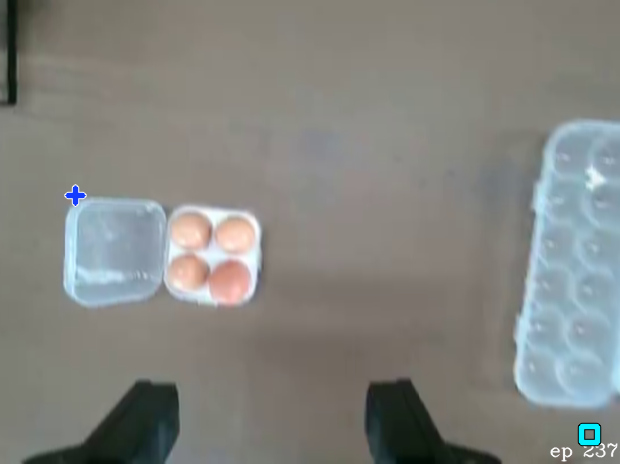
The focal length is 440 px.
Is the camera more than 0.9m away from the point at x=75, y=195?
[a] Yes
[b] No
[b]
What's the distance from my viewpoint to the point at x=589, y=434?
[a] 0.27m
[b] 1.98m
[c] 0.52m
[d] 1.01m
[c]
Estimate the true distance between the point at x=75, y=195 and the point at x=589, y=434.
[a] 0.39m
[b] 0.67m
[b]
